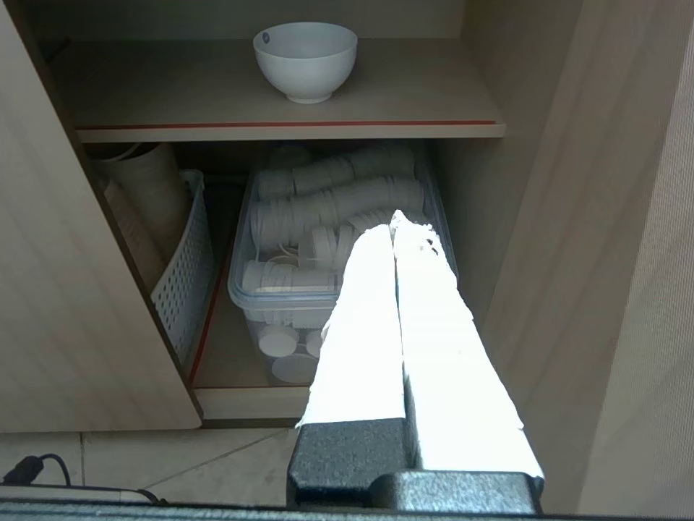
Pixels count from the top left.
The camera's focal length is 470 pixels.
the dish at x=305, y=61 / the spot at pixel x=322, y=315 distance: 11.8 inches.
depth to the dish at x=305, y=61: 18.6 inches.
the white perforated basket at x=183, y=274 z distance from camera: 28.3 inches.
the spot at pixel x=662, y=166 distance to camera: 10.4 inches.
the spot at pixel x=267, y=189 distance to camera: 29.3 inches.
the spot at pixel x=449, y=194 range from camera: 28.0 inches.
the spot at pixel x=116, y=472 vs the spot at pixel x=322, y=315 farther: The spot at pixel x=116, y=472.
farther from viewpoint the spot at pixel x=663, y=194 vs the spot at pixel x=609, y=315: The spot at pixel x=609, y=315.
